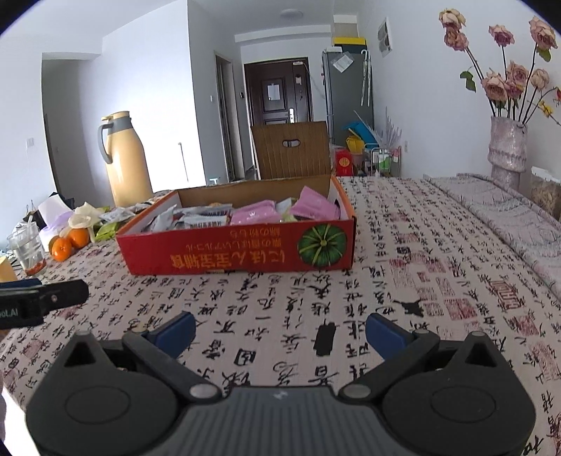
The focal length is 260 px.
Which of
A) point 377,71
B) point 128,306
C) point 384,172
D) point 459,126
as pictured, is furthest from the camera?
point 377,71

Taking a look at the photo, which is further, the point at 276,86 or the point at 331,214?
the point at 276,86

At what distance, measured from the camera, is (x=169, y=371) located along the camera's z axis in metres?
0.061

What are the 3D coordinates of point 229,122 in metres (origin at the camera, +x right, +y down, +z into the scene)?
(-0.820, -2.051, 3.659)

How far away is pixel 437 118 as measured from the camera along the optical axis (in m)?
1.129

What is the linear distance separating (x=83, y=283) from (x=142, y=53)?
3.433 m

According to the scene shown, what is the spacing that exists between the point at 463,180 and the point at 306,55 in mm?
4514

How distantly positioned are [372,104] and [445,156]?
1.934 m

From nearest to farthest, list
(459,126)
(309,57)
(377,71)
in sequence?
(459,126) → (377,71) → (309,57)

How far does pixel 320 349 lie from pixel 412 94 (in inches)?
75.15

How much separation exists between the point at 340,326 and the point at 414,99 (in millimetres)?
1825

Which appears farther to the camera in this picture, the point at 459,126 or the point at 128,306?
the point at 459,126

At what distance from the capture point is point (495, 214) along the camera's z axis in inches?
16.79

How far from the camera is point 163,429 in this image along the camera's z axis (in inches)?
1.58

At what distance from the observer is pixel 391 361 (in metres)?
0.067

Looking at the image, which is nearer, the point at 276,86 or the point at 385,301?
the point at 385,301

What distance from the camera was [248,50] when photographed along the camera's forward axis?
12.149 ft

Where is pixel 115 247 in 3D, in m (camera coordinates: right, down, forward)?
(-0.341, -0.012, 0.457)

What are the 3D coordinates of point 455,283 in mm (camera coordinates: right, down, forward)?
(216, 37, 271)

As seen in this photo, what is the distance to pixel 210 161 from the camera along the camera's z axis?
2.977 m

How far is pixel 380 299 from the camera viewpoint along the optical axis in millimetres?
268

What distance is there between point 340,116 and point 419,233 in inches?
113.07

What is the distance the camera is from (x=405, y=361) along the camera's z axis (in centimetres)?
6.6
